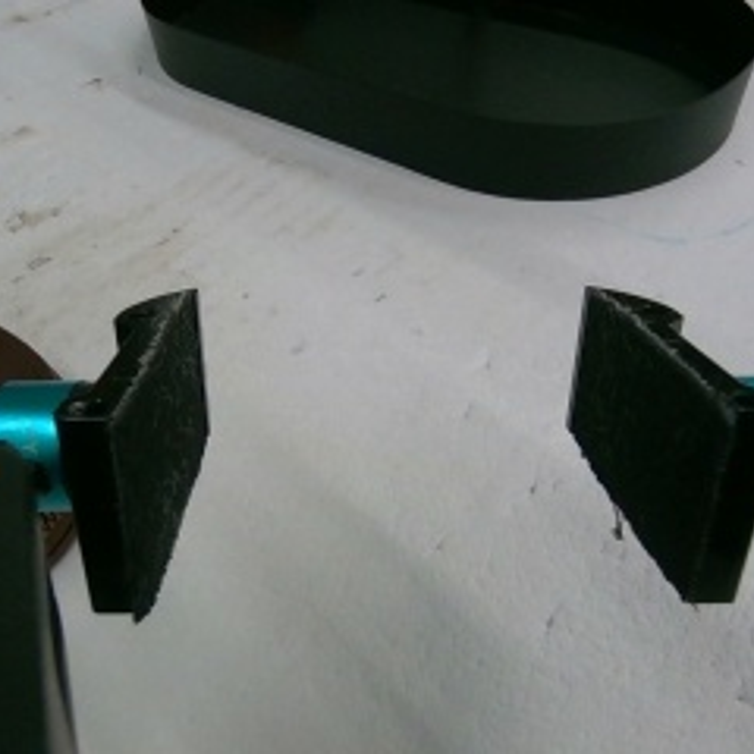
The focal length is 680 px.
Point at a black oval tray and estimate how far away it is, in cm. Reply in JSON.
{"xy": [529, 98], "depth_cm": 29.1}
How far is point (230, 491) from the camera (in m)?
0.175
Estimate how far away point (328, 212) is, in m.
0.251
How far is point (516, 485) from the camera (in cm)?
16.8
